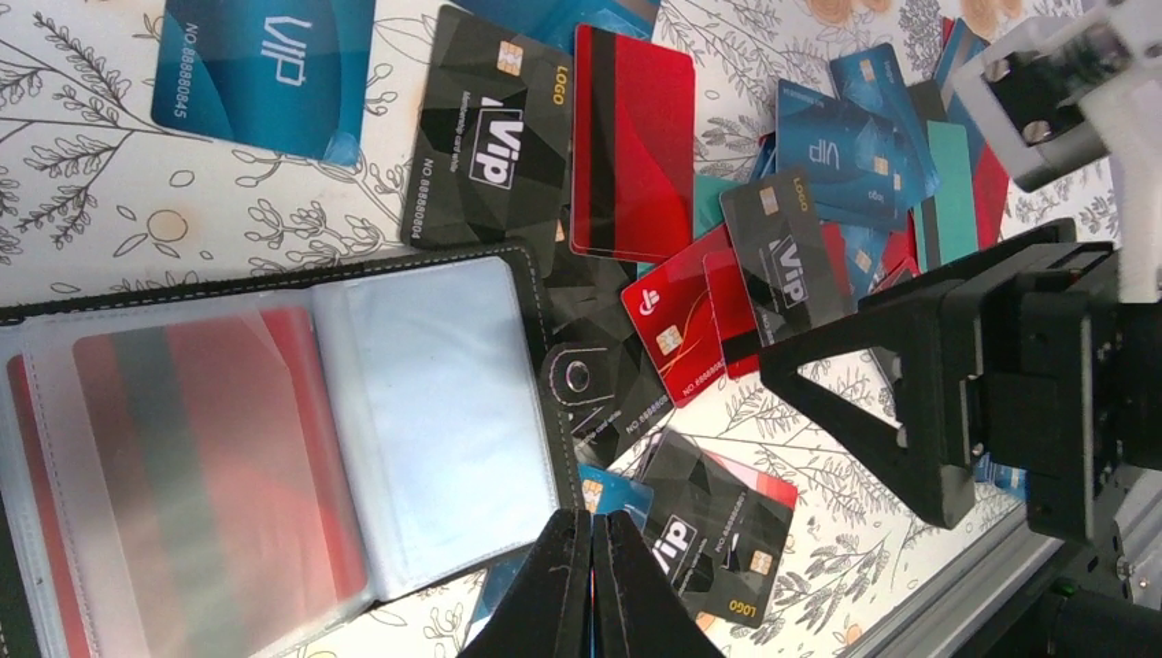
If every pixel's y is replaced by the image height minus y, which side of the red VIP card at x=631, y=225 does the large blue VIP card at x=259, y=82 land on, left or right?

left

To touch the large blue VIP card at x=259, y=82 and then the black VIP card at x=489, y=158, should the gripper travel to the left or right?

right

If someone viewed this photo upside down, would the red VIP card at x=631, y=225 look lower than the large blue VIP card at x=259, y=82 to them?

no

